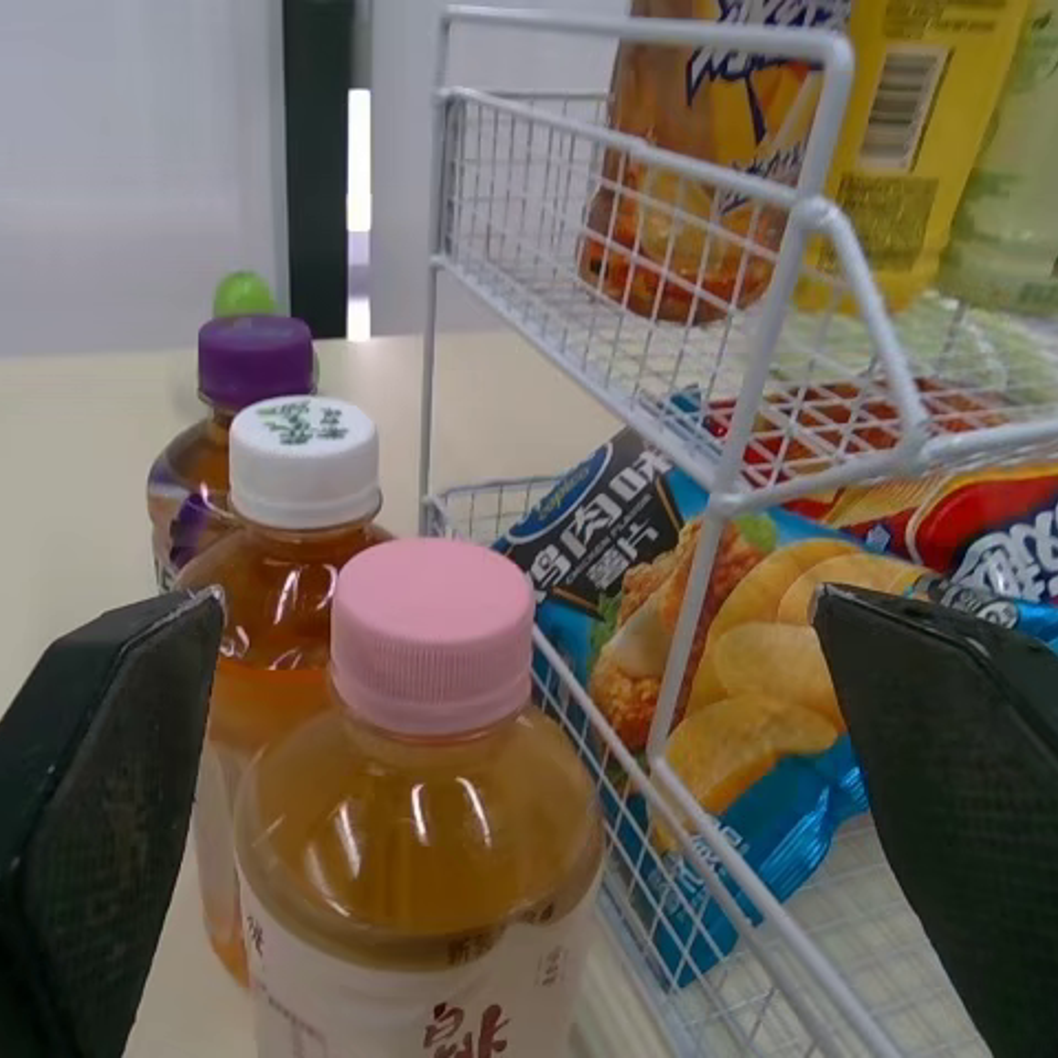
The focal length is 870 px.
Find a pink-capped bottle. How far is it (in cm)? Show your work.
Position in the image: (426, 836)
Endpoints: (239, 797), (596, 797)
Span in pixels = 596 - 239 = 357 px
Physical span ~ 5.6 cm
Distance from the camera = focal length * physical span / span in pixels = 870 * 5.6 / 357 = 13.6 cm
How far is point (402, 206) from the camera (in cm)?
82.3
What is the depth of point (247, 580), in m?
0.175
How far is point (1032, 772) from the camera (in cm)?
6.5
